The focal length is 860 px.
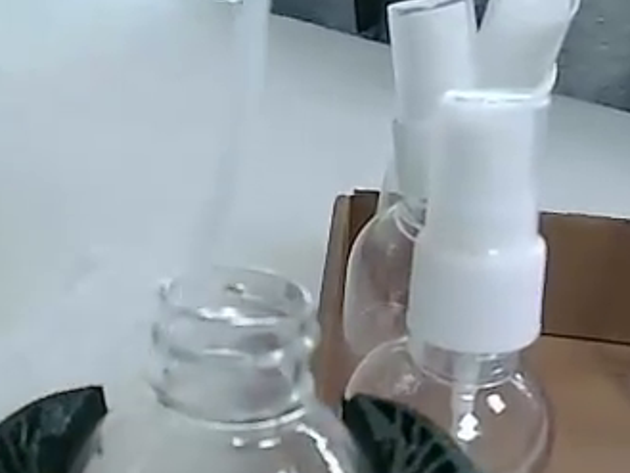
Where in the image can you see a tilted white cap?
(527,12)

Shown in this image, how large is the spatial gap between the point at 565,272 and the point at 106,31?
41.1 centimetres

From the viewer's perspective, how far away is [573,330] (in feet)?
1.159

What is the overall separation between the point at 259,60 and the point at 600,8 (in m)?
0.221

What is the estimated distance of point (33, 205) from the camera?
0.414 meters

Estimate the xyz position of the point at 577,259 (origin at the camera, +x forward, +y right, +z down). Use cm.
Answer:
(33.4, 9.7, 0.9)

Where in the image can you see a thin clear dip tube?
(255, 79)

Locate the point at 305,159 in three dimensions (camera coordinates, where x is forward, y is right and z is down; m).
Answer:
(0.479, -0.005, -0.042)

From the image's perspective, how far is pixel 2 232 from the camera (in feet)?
1.288

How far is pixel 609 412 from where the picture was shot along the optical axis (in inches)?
12.72

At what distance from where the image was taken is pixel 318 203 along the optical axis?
438 millimetres

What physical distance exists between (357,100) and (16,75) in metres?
0.218

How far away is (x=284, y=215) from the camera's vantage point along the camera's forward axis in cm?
42.5

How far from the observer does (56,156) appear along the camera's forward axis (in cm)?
46.0

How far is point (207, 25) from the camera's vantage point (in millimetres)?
651

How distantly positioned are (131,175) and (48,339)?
0.140 m
